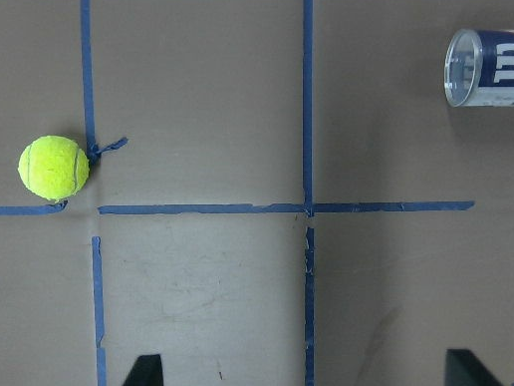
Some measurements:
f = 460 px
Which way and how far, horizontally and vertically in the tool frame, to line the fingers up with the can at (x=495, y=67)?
Move 20.4 cm right and 15.1 cm up.
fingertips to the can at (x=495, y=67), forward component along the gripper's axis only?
28.8 cm ahead.
